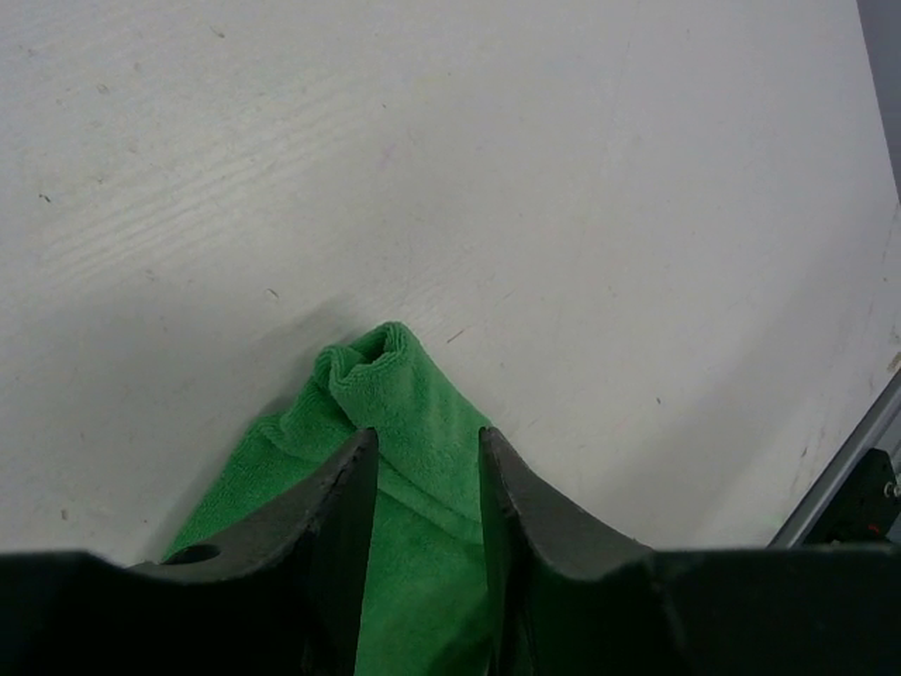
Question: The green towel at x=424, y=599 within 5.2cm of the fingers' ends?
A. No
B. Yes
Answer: A

